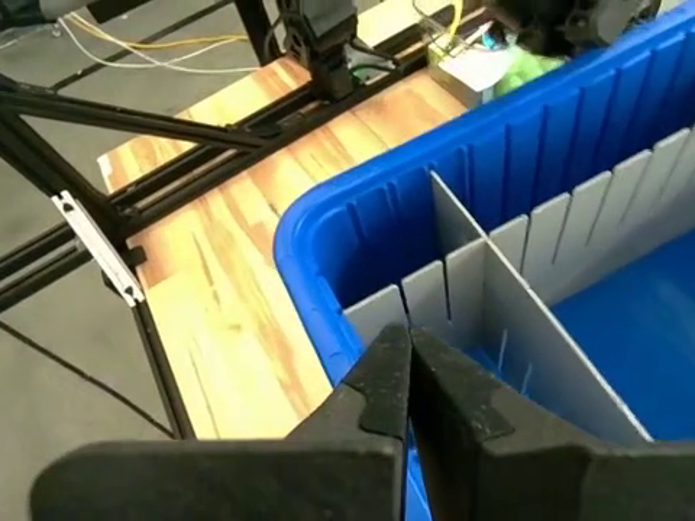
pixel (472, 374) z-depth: 8 centimeters
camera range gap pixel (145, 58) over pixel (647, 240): 189 centimeters
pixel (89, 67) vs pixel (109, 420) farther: pixel (89, 67)
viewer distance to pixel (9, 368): 147 centimeters
